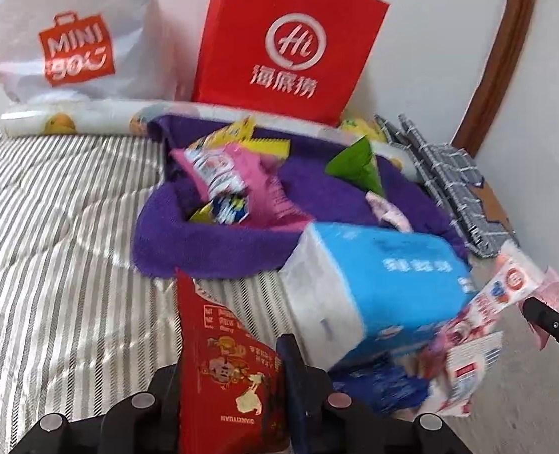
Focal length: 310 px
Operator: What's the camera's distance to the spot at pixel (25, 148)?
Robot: Estimated at 25.6 cm.
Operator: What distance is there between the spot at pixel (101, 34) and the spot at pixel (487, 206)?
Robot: 71.1 cm
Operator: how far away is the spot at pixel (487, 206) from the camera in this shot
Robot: Depth: 54.1 cm.
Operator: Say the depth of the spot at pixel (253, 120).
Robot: Around 27.6 cm.
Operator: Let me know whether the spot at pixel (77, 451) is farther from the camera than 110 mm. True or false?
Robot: false
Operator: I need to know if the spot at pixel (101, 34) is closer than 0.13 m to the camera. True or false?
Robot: false
